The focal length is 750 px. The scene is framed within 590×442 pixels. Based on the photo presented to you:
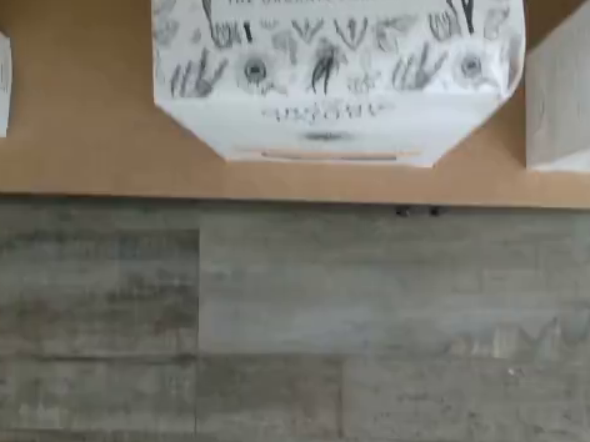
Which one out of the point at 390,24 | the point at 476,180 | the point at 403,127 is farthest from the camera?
the point at 476,180

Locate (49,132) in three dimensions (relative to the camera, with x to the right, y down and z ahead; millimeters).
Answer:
(-144, -52, 441)

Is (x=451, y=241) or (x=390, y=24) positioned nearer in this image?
(x=390, y=24)

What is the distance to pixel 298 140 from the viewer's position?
33.0 cm

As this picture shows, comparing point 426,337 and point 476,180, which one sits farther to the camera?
point 426,337

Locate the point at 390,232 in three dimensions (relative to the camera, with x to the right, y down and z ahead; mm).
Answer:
(64, 8, 502)

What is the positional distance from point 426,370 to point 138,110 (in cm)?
24.7

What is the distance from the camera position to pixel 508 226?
1.631ft

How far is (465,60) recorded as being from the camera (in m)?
0.247

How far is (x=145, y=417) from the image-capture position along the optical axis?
0.502 metres

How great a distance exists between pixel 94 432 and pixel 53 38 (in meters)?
0.256

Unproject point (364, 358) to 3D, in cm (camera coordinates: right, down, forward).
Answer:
(4.6, 9.1, 49.7)

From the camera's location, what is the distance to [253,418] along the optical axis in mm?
499

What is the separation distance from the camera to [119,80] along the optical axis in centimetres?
44.1

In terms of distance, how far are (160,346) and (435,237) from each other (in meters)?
0.198

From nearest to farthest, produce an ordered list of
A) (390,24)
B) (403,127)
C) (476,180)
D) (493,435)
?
(390,24) < (403,127) < (476,180) < (493,435)

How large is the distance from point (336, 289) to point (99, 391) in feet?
0.571

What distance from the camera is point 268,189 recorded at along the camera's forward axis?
43.5cm

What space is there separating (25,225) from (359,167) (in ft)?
0.785

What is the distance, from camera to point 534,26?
0.431 meters

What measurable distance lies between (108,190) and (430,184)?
18.7cm

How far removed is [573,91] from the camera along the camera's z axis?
1.129 ft

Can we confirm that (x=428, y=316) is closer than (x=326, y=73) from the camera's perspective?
No
